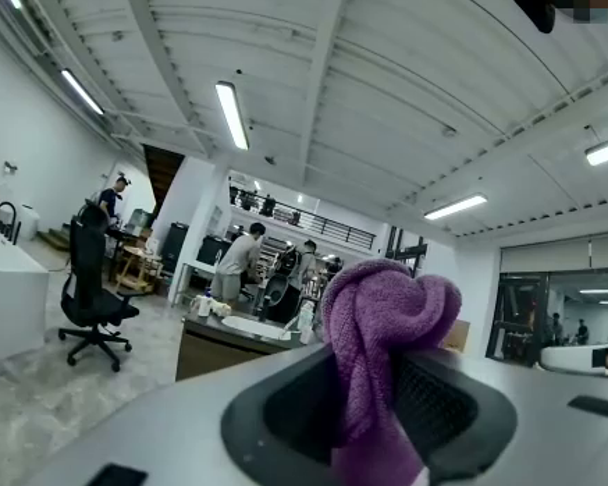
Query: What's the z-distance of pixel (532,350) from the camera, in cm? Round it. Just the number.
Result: 188
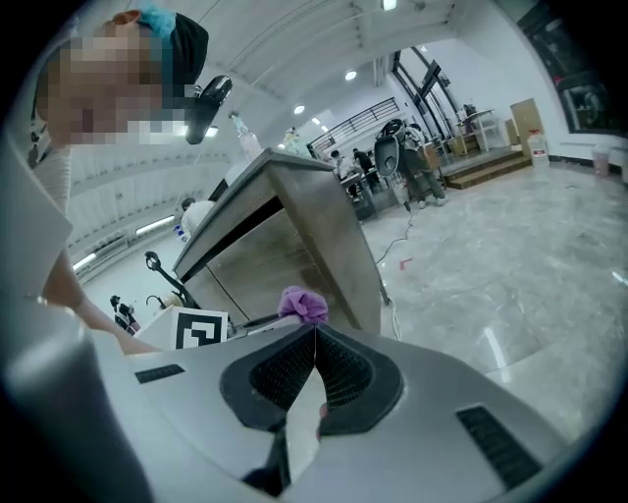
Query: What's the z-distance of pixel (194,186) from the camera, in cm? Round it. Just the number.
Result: 320
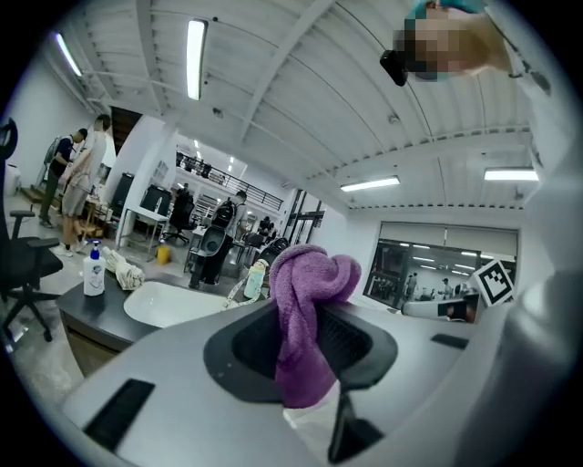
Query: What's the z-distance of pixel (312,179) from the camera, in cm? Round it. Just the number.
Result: 330
